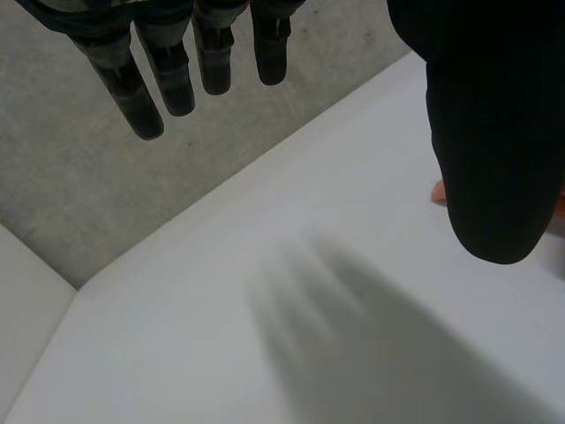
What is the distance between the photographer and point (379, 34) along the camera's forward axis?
70.6 cm

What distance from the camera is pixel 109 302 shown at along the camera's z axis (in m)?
0.515

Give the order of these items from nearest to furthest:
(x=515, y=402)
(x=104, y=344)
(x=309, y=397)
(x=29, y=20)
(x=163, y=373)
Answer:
1. (x=515, y=402)
2. (x=309, y=397)
3. (x=163, y=373)
4. (x=104, y=344)
5. (x=29, y=20)

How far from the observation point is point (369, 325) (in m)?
0.225

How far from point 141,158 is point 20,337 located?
13.70 inches

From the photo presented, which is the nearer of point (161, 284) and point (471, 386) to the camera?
point (471, 386)

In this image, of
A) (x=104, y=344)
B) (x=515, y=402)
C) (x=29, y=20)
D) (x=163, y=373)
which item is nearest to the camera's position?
(x=515, y=402)

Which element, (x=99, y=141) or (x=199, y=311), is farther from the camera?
(x=99, y=141)

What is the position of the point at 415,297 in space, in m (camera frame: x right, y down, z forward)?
(0.086, 0.053, 0.224)

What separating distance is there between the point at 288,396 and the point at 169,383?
4.86 inches

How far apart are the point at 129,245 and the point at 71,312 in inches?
6.39

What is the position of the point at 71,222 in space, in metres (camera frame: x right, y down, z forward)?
(-0.408, 0.014, 0.664)

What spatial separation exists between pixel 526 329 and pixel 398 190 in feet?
0.592

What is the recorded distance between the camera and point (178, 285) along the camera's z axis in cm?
42.6

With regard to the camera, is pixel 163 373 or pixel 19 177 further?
pixel 19 177

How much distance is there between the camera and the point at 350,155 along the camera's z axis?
18.38 inches

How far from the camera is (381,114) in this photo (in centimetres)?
53.1

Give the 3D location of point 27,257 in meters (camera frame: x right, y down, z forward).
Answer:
(-0.465, 0.077, 0.625)

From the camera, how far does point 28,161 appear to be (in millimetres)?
612

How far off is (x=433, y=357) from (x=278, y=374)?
0.098 meters

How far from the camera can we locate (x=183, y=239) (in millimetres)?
562

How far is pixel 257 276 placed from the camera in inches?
13.54

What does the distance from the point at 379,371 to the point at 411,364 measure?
1.9 cm
